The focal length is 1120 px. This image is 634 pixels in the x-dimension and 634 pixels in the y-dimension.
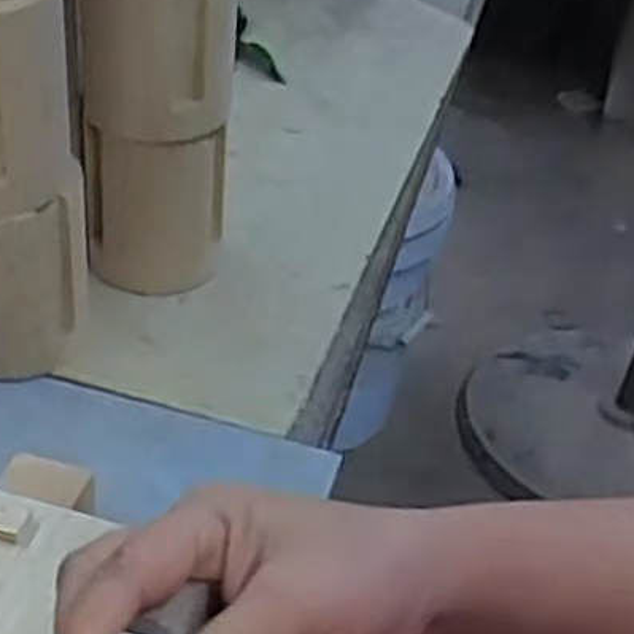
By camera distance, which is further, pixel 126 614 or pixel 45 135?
pixel 45 135

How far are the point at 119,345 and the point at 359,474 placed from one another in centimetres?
99.5

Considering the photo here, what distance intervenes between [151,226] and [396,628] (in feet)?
1.148

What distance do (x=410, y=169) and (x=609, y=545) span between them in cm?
47.0

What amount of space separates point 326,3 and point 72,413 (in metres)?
0.534

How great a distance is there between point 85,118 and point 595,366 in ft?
4.147

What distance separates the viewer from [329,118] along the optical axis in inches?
31.99

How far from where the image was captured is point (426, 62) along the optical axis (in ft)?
3.010

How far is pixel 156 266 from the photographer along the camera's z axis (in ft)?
2.086

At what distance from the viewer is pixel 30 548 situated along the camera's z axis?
0.441m

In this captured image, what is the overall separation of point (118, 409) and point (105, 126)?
0.145 metres

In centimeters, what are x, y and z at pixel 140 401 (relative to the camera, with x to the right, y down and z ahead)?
(-9.0, 4.3, 56.7)

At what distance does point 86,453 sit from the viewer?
531mm

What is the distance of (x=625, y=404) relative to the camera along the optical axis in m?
1.617

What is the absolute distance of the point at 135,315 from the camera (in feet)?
2.024

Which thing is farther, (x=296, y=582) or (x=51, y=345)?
(x=51, y=345)

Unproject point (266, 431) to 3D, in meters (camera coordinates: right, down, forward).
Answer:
(-0.026, 0.057, 0.562)

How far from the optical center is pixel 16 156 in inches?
19.72

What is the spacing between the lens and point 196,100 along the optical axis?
1.880 feet

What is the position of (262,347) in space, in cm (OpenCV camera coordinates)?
(-3.0, 1.7, 61.4)
